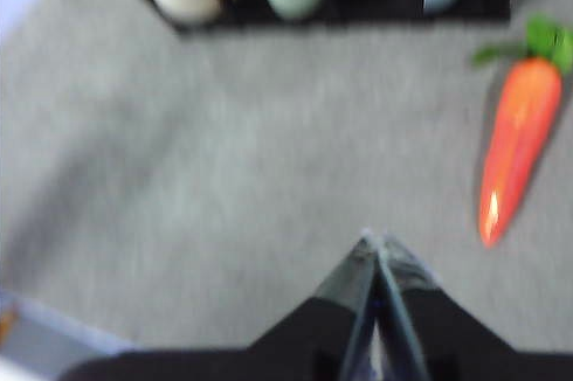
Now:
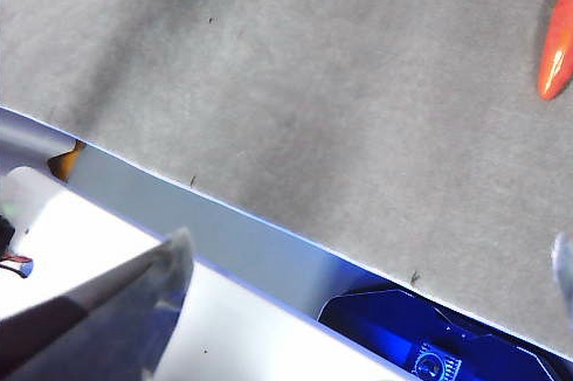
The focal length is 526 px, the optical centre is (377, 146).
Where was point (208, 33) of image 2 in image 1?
[161, 194]
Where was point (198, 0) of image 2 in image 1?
[153, 164]
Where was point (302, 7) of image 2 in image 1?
[255, 166]
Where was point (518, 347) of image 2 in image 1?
out of view
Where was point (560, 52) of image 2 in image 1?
[495, 202]
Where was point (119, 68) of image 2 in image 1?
[66, 233]
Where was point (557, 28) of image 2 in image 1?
[490, 178]
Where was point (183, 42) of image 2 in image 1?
[134, 204]
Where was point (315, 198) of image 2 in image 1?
hidden
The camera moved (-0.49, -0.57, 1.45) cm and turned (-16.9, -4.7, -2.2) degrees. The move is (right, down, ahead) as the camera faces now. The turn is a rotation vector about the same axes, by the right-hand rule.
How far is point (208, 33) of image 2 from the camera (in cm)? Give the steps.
In image 1: (161, 194)
Lens distortion: small
With the camera's turn undone = (161, 194) rotated by (16.9, 4.7, 2.2) degrees = (208, 31)
Disparity in y = 31 - 33 = -2 px, too small to triangulate
Depth by eye: about 49.9 cm
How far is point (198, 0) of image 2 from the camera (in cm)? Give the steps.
In image 1: (153, 164)
Lens distortion: small
With the camera's turn undone = (153, 164) rotated by (16.9, 4.7, 2.2) degrees = (198, 0)
Disparity in x = 198 - 198 = 0 px, too small to triangulate
Depth by eye: about 51.7 cm
